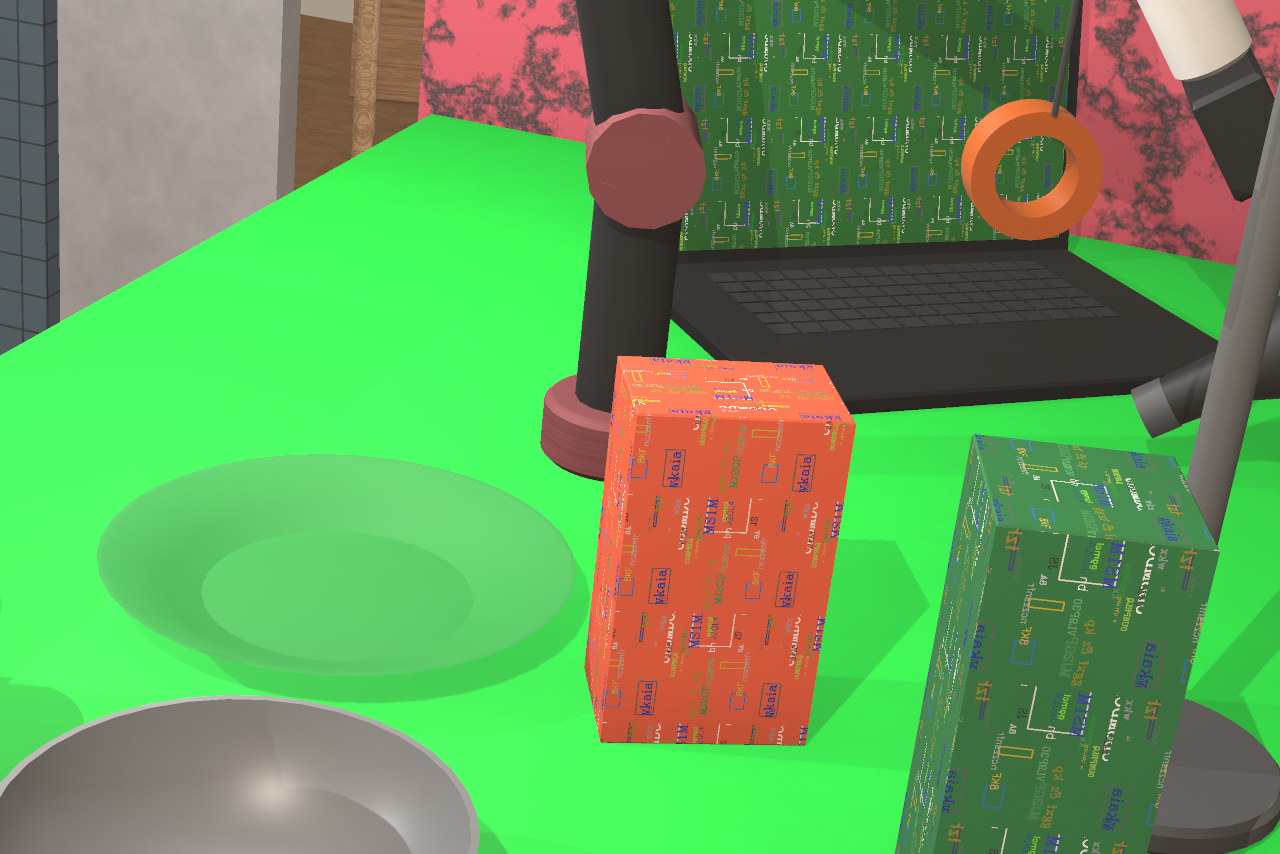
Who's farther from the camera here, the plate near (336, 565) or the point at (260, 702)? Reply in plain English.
Between the point at (260, 702) and the plate near (336, 565), the one that lies farther from the camera is the plate near (336, 565).
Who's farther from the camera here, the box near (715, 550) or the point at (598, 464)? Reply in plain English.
Between the point at (598, 464) and the box near (715, 550), the one that lies farther from the camera is the point at (598, 464).
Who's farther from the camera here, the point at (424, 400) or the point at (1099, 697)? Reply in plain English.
Between the point at (1099, 697) and the point at (424, 400), the one that lies farther from the camera is the point at (424, 400).
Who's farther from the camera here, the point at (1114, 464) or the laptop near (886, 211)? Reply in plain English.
Between the laptop near (886, 211) and the point at (1114, 464), the one that lies farther from the camera is the laptop near (886, 211).
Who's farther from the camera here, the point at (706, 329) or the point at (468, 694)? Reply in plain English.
Between the point at (468, 694) and the point at (706, 329), the one that lies farther from the camera is the point at (706, 329).
